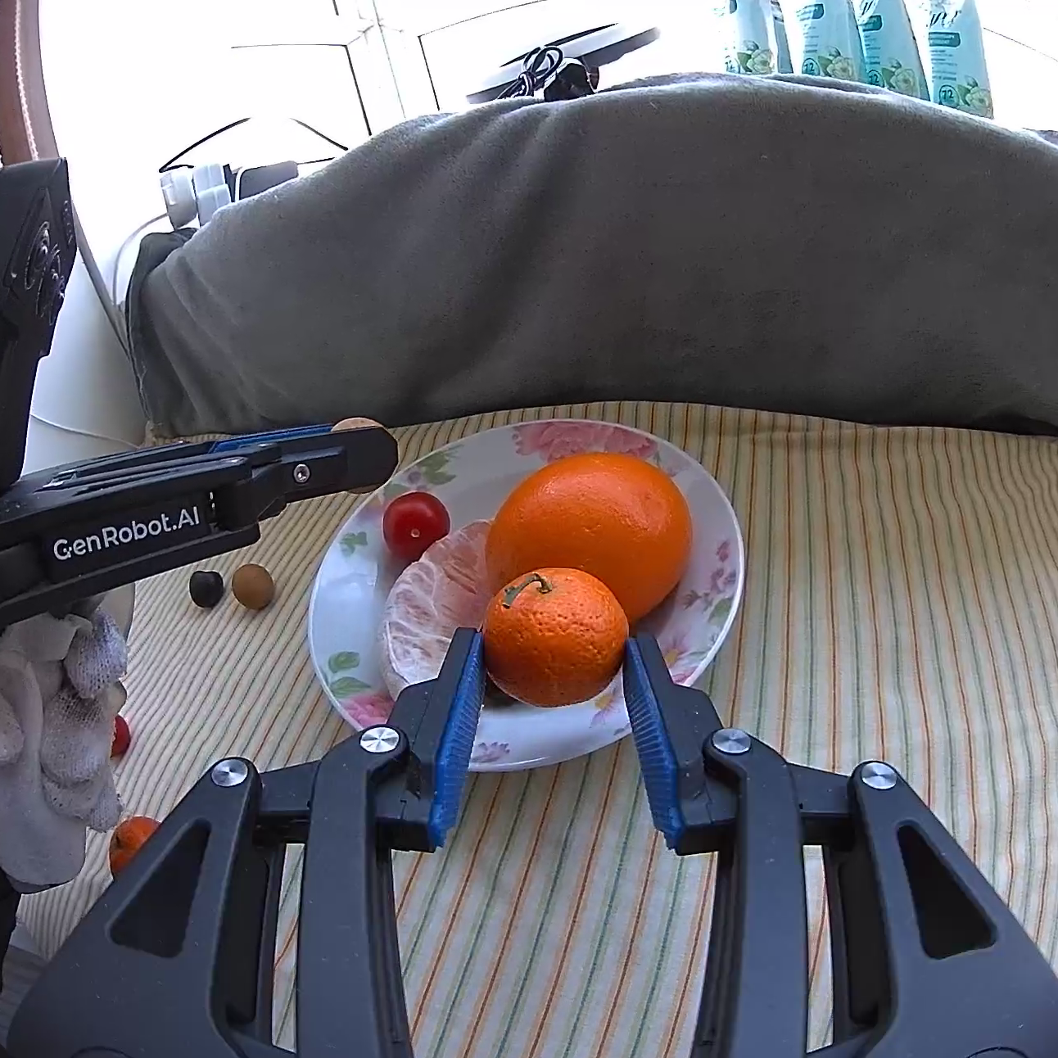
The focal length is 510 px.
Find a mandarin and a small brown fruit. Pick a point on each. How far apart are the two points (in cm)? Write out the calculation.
Mandarin: at (556, 635), depth ≈ 11.0 cm
Small brown fruit: at (253, 586), depth ≈ 23.9 cm
Gap in the image plane ≈ 16.3 cm
Depth gap = 23.9 − 11.0 = 12.9 cm
Straight-line distance = √(gap in the image plane² + depth gap²) = √(16.3² + 12.9²) = 20.8 cm
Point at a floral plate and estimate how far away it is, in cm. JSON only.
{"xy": [718, 492], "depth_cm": 19.5}
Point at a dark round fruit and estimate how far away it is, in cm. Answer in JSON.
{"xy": [206, 589], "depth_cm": 25.3}
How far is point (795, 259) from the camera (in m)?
0.20
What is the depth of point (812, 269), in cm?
20.3
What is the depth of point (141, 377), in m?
0.34
